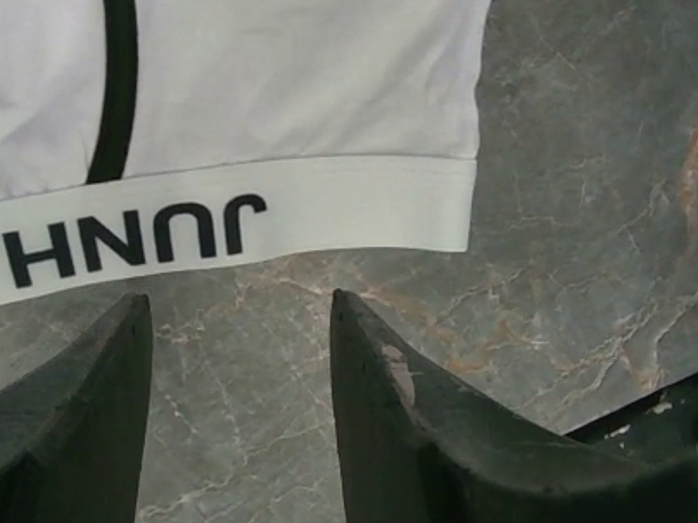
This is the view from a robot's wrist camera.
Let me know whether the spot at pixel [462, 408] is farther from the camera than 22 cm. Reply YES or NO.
NO

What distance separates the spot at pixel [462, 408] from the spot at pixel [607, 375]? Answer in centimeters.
It's about 21.1 cm.

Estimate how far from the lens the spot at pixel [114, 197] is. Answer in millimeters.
214 mm from the camera.

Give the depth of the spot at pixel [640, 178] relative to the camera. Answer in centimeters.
Its depth is about 27.9 cm.

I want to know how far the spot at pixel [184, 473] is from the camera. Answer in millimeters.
Around 240 mm.

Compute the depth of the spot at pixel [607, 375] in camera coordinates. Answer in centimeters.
About 28.7 cm from the camera.

